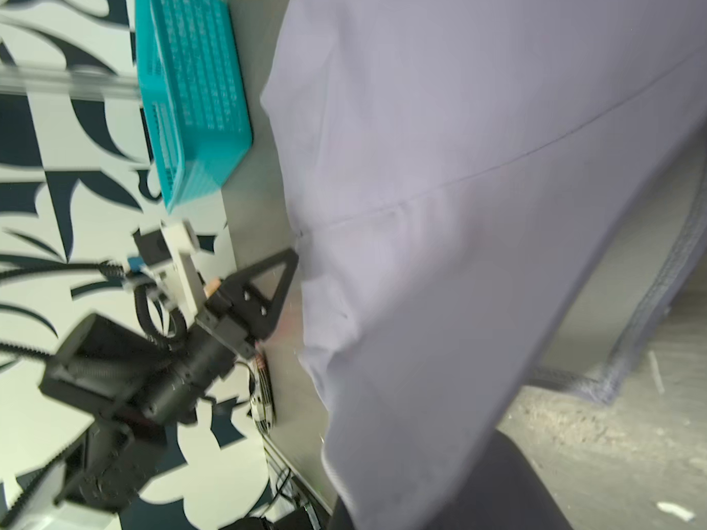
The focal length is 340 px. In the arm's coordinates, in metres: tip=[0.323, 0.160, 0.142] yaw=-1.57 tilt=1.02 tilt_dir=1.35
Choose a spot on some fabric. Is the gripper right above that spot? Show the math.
Fabric: pixel (481, 104)
Where the gripper would land: (598, 351)
Gap right in the image ~ -0.064 m
Gap up in the image ~ 0.106 m
Image right, in the arm's axes = (cos(yaw), sin(yaw)) = (cos(-1.57), sin(-1.57)) = (0.001, -1.000)
Image up, in the arm's axes = (-sin(yaw), cos(yaw)) = (1.000, 0.001)
Move = gap right * image right + gap up * image up = -0.064 * (0.001, -1.000) + 0.106 * (1.000, 0.001) = (0.106, 0.064) m
Target = tip + move = (0.323, 0.160) + (0.106, 0.064) = (0.429, 0.224) m
Distance to move = sqrt(0.106**2 + 0.064**2) = 0.124 m
Lined up (within 0.02 m)? 0.124 >= 0.02, so no
